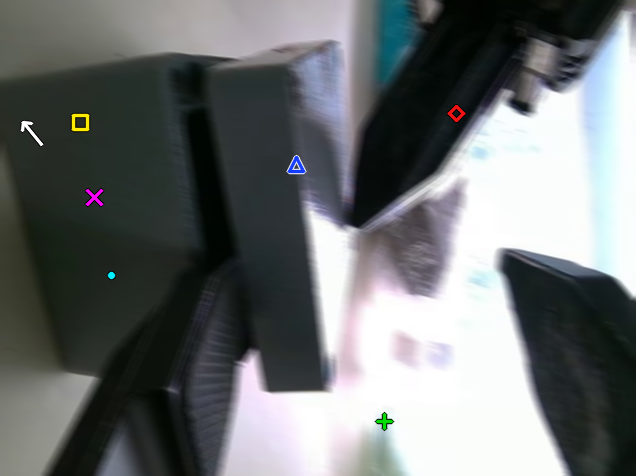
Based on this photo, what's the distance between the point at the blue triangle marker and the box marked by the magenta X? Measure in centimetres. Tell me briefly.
It comes to 4.1 centimetres.
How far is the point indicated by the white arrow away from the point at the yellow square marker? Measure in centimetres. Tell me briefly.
~1.3 centimetres
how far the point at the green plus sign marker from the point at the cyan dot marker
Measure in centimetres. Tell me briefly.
It comes to 45.1 centimetres.
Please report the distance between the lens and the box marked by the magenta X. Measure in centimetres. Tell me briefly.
It's roughly 9.1 centimetres from the lens.
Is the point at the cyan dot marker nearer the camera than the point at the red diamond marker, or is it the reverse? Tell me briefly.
The nearer one is the point at the cyan dot marker.
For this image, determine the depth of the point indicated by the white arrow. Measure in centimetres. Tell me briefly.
It's 8.9 centimetres away.
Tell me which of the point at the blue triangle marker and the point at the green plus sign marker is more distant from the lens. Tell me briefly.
The point at the green plus sign marker, I'd say.
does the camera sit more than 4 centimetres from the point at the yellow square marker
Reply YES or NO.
YES
